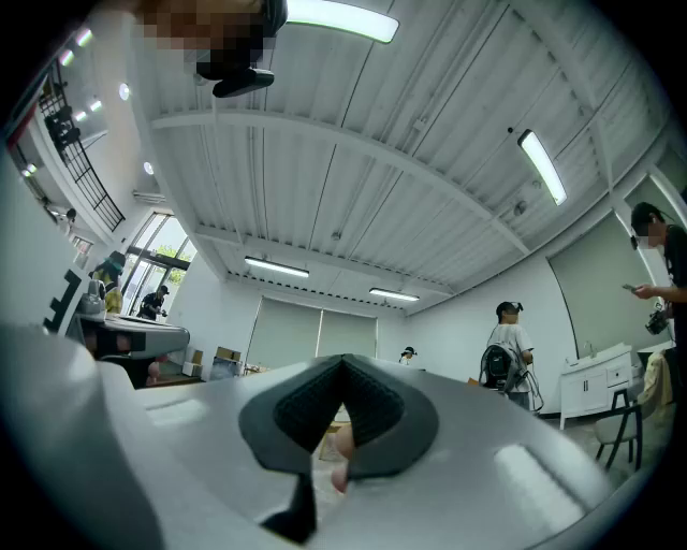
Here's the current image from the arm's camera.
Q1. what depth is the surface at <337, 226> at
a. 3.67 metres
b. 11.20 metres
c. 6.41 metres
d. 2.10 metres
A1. d.

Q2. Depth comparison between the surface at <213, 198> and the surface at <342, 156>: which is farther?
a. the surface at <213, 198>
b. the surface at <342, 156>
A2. a.

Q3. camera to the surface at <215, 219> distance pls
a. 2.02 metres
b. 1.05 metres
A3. a.

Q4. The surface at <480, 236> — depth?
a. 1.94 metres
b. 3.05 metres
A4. a.

